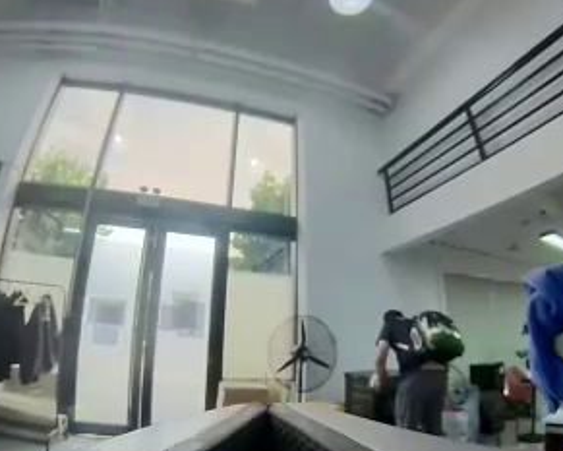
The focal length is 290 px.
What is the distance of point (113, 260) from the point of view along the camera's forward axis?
2.951m

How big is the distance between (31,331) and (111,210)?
1584mm

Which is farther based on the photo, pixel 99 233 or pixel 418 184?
pixel 418 184

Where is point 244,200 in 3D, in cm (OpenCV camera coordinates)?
(-46.9, -32.9, 377.1)

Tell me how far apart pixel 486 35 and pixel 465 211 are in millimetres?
2136

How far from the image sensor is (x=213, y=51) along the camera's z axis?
3.602 m

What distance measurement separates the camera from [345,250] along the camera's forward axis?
3.683 m

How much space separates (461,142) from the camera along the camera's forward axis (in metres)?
3.044

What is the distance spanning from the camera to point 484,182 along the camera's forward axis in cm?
255.8

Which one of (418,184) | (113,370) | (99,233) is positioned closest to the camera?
(113,370)

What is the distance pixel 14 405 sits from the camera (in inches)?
73.33

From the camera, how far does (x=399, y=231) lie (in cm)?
364.6

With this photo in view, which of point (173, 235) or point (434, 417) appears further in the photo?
point (173, 235)

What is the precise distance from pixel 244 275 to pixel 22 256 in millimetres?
2608

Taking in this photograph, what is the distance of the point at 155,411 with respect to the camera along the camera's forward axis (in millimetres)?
2523

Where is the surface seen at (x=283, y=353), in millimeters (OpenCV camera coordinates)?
(32, 1334, 2892)

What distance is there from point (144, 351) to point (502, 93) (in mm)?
4639

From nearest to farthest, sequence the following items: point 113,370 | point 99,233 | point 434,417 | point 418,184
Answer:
point 434,417 < point 113,370 < point 99,233 < point 418,184

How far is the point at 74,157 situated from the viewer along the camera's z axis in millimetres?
3145

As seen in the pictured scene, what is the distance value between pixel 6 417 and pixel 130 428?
1.237 meters

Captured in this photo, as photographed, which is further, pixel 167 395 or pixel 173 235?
pixel 173 235

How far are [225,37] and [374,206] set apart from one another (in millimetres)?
3323

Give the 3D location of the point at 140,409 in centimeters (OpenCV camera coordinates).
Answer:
(-144.7, 187.6, 246.7)
